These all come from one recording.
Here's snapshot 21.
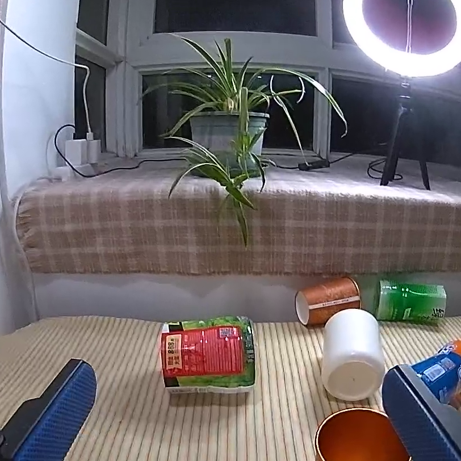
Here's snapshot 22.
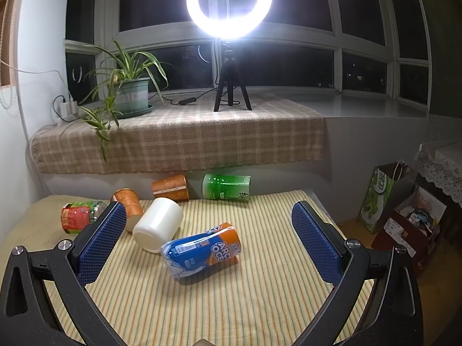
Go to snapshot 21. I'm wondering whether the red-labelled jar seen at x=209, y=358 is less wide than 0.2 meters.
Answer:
yes
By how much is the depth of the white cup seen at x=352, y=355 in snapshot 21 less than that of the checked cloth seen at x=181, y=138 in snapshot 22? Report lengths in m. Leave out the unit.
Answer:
0.14
